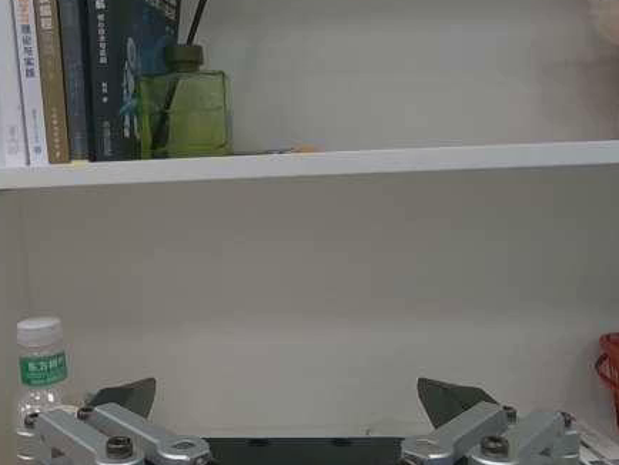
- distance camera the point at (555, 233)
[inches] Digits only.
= 28.7
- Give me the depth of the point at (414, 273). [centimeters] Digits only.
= 72.3
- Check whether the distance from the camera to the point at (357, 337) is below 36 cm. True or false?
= False
